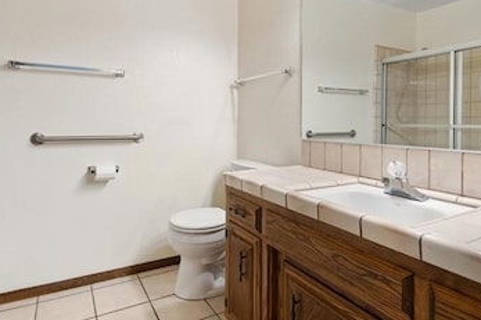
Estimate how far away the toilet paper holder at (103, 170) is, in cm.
197.0
